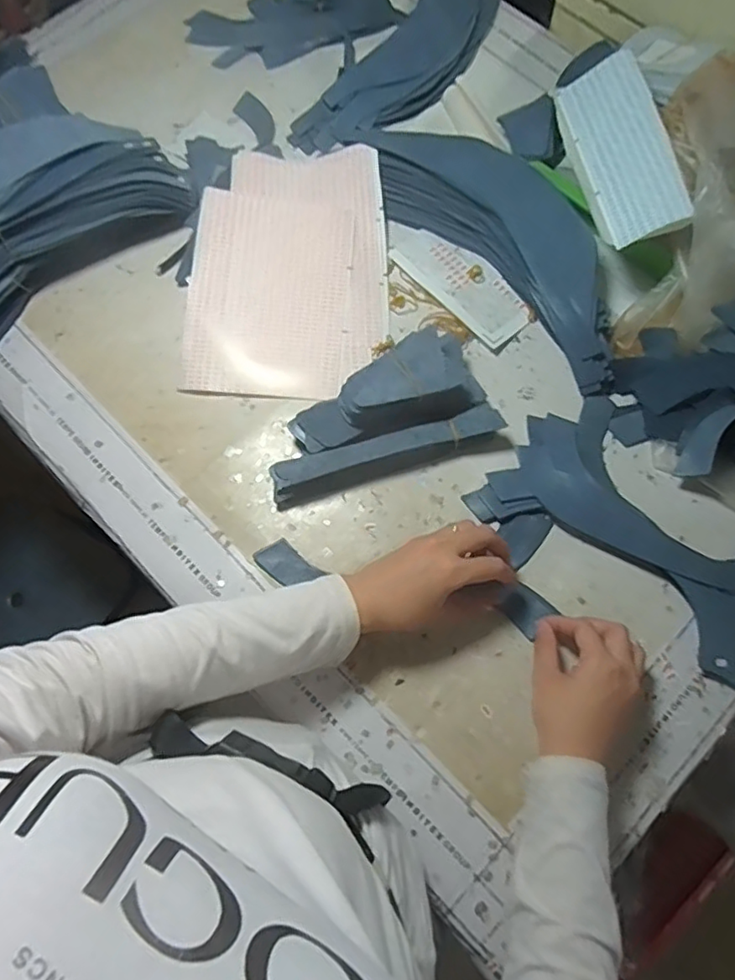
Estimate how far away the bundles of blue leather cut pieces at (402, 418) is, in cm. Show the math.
Edges: (269, 475), (484, 392)
True size ≈ 19.8 cm
Size in the image = √((484 − 269)² + (475 − 392)²) = 230 px
Focal length ≈ 610 px
Depth = focal length × true size / size in the image = 610 × 19.8 / 230 = 52.5 cm
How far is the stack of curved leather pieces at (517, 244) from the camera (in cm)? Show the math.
Edges: (366, 133), (608, 352)
True size ≈ 31.1 cm
Size in the image = √((608 − 366)² + (352 − 133)²) = 326 px
Depth = focal length × true size / size in the image = 610 × 31.1 / 326 = 58.2 cm
